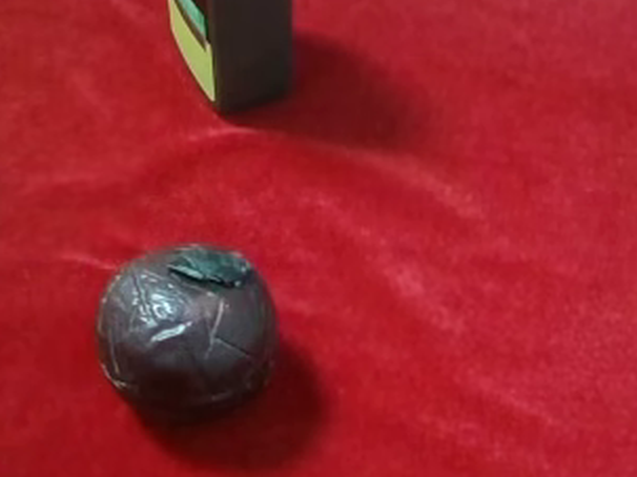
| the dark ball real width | 5.7 centimetres |
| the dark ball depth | 39.1 centimetres |
